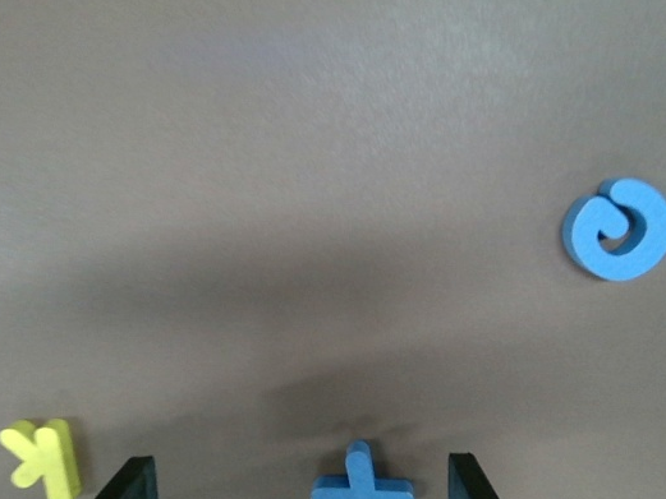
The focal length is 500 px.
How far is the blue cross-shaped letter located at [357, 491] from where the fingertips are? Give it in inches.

1.1 inches

